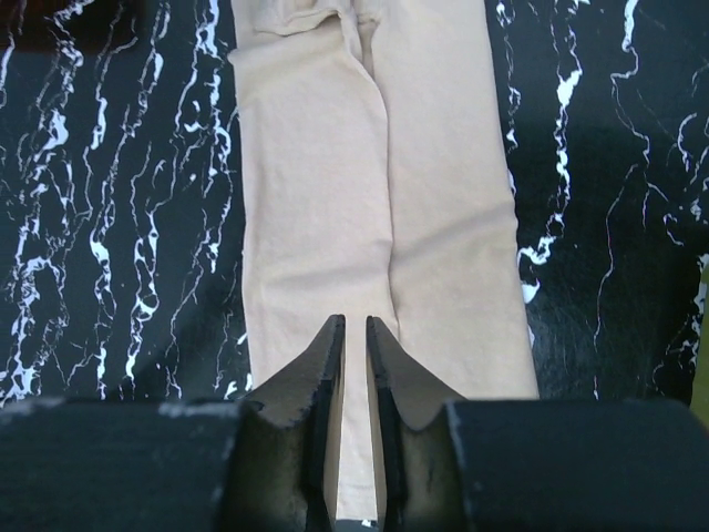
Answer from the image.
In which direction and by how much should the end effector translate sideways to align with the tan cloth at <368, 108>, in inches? 0.4 inches to the right
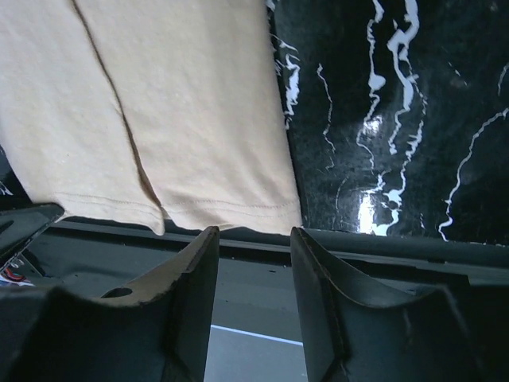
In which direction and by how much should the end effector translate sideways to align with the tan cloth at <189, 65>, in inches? 1.3 inches to the left
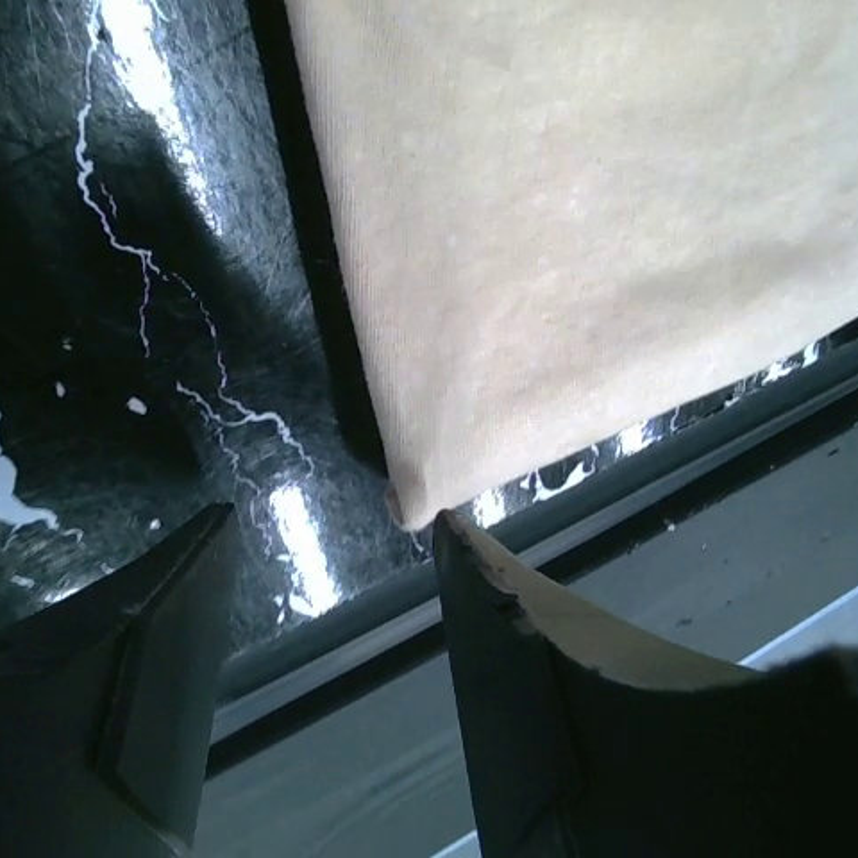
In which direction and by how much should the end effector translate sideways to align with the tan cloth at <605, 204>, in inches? 2.3 inches to the right
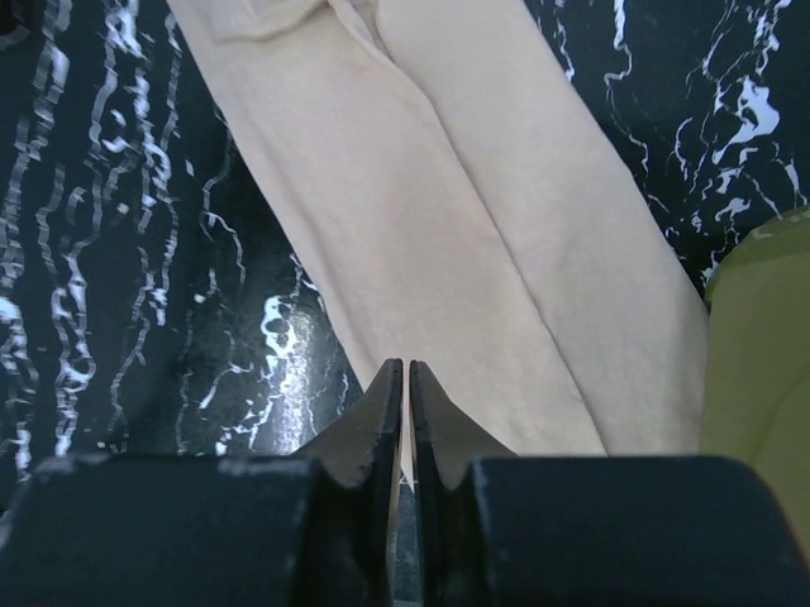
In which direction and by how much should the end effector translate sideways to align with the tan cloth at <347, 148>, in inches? 1.6 inches to the left
